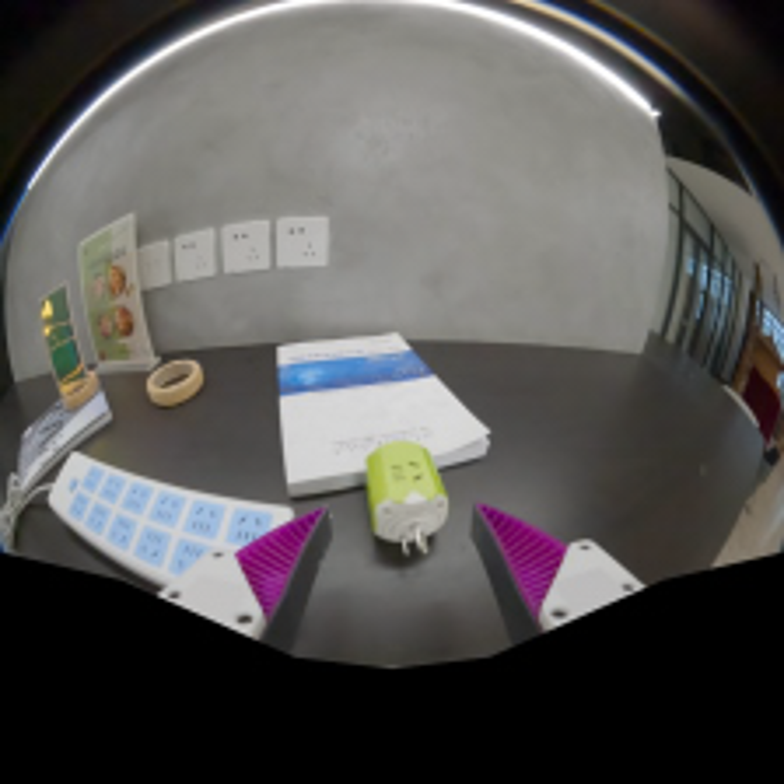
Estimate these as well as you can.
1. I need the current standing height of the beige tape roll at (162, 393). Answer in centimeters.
2.5 cm
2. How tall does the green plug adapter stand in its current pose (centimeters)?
5.6 cm
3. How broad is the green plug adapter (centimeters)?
5.2 cm
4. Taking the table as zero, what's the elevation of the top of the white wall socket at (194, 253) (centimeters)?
23.0 cm
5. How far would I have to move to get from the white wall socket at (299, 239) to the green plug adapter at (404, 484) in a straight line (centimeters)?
43.6 cm
